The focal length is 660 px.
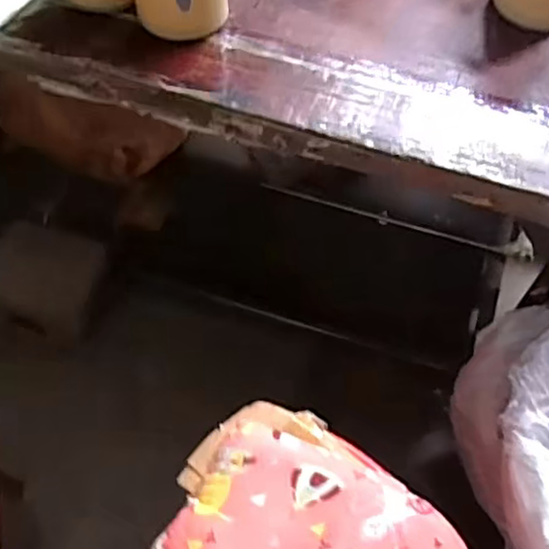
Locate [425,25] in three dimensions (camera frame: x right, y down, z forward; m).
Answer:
(0.253, -0.415, 1.101)

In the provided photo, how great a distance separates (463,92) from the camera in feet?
3.314

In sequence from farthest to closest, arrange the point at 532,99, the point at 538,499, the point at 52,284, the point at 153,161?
the point at 153,161 → the point at 52,284 → the point at 532,99 → the point at 538,499

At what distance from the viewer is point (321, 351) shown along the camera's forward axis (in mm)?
1597

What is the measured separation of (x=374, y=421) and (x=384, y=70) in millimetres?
850

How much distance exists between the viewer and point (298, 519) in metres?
0.839

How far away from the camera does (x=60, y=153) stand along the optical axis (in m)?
1.708

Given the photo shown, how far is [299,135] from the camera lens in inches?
38.24

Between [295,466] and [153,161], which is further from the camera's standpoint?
[153,161]

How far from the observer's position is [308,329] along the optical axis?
63.01 inches

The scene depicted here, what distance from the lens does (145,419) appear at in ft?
4.839

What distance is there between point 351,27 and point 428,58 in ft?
0.459

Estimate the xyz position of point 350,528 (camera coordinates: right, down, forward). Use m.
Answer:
(0.098, 0.325, 0.832)

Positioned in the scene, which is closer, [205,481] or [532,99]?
[205,481]

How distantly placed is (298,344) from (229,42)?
30.63 inches

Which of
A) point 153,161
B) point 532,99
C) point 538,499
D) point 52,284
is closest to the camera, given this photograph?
point 538,499

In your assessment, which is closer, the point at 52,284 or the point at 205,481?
the point at 205,481

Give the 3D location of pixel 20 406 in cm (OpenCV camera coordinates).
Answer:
(-53.8, 28.3, 142.7)

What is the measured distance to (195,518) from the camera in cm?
83.6

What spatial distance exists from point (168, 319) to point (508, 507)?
892 millimetres

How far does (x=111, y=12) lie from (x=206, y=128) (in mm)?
243

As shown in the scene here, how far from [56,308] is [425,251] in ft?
2.947

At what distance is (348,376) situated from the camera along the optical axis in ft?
5.182
